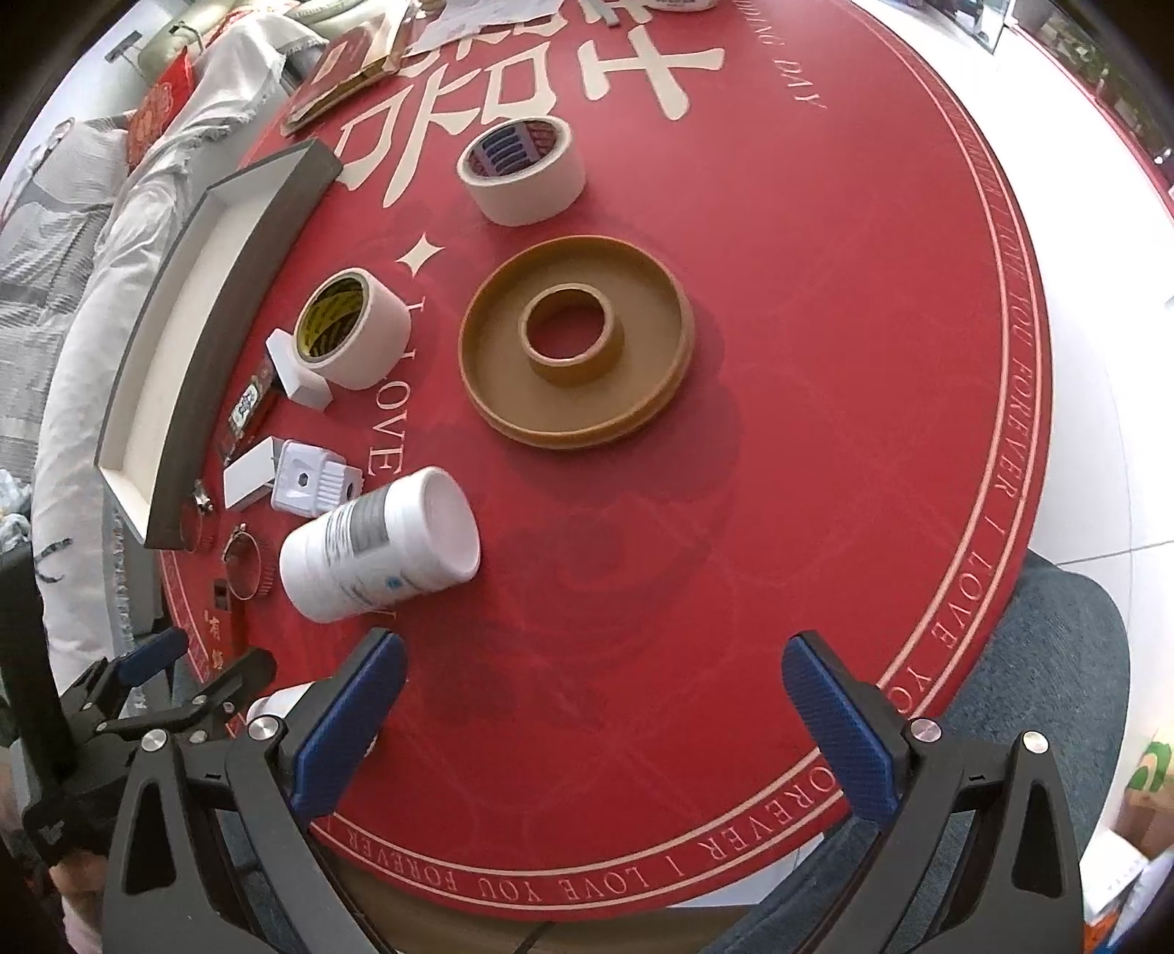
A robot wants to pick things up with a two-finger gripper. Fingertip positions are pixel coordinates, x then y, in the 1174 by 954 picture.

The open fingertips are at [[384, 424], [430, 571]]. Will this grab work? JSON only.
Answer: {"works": false, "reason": "finger_hits_object"}

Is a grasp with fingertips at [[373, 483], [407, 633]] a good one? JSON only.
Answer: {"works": true}

